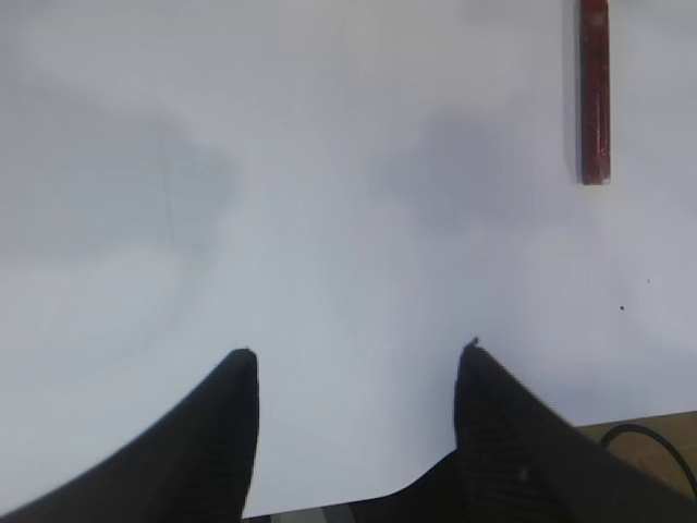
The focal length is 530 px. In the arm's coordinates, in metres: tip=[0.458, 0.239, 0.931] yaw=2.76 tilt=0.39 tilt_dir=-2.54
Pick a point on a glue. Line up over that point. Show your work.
Glue: pixel (594, 88)
Going straight down, the gripper lands at: (286, 291)
Error right in the image: about 0.166 m
Error up in the image: about 0.109 m
Image right, in the arm's axes = (cos(yaw), sin(yaw)) = (cos(2.76), sin(2.76)) = (-0.928, 0.372)
Image up, in the arm's axes = (-sin(yaw), cos(yaw)) = (-0.372, -0.928)
Move = error right * image right + error up * image up = 0.166 * (-0.928, 0.372) + 0.109 * (-0.372, -0.928) = (-0.195, -0.039) m
Target = tip + move = (0.458, 0.239) + (-0.195, -0.039) = (0.263, 0.200) m
Distance to move = sqrt((-0.195)^2 + (-0.039)^2) = 0.199 m
Already lined up (within 0.02 m)? 0.199 >= 0.02, so no
